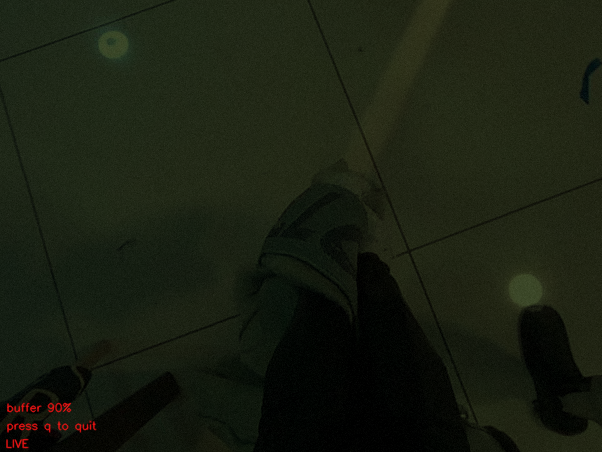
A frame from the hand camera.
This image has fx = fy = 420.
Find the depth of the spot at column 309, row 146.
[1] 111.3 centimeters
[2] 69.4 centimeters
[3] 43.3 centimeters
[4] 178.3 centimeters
[2] 69.4 centimeters
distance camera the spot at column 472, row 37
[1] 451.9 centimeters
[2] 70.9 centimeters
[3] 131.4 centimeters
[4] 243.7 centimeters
[2] 70.9 centimeters
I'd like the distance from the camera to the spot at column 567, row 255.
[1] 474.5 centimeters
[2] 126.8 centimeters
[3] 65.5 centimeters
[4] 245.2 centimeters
[3] 65.5 centimeters
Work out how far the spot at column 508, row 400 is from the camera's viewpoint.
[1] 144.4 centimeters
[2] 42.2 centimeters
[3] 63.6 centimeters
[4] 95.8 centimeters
[3] 63.6 centimeters
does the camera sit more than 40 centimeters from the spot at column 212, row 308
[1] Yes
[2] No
[1] Yes
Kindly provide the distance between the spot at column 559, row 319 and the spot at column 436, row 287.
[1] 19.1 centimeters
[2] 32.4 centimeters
[1] 19.1 centimeters
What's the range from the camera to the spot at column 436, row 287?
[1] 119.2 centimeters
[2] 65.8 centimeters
[2] 65.8 centimeters
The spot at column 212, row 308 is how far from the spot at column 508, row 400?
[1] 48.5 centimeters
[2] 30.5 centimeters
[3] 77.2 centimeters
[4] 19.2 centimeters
[1] 48.5 centimeters
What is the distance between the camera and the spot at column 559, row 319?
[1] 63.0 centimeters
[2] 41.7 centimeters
[1] 63.0 centimeters
